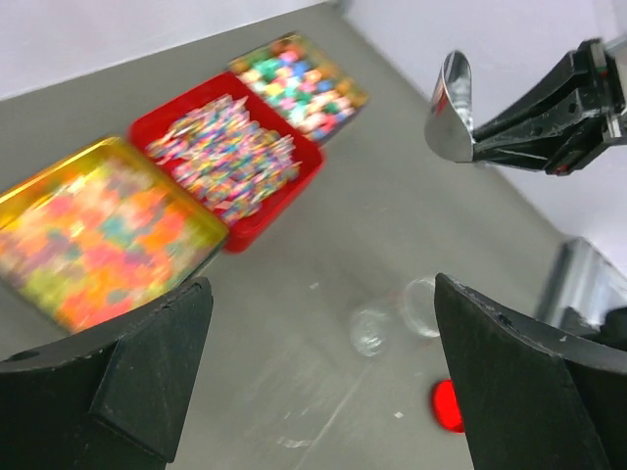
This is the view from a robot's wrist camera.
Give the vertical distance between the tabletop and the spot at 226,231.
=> Around 2 in.
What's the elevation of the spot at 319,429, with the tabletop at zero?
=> Around 0 in.
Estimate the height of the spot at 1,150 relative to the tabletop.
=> Around 0 in.
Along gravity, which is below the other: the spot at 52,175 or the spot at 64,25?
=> The spot at 52,175.
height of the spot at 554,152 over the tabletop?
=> Around 11 in.
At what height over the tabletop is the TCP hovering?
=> Around 12 in.
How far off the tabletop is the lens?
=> Around 17 in.
